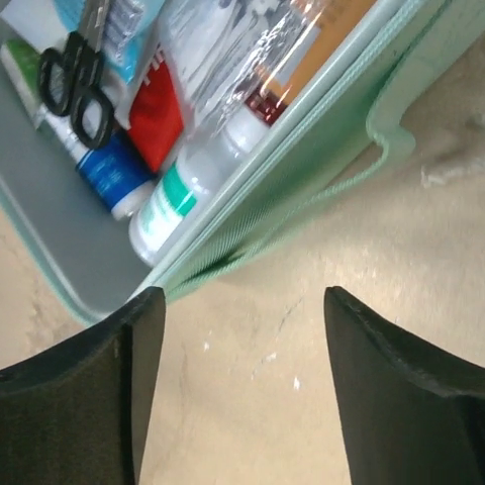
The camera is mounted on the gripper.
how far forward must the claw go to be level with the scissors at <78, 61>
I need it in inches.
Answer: Roughly 5.0 inches ahead of the tips.
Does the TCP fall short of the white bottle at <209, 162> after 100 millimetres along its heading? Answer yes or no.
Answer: No.
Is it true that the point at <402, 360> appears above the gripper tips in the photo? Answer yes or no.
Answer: No.
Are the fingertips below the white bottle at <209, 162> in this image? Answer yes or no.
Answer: Yes.
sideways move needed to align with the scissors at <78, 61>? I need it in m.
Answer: Roughly 0.083 metres left.
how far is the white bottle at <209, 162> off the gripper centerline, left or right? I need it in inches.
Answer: 0.6 inches left to line up with the white bottle at <209, 162>.
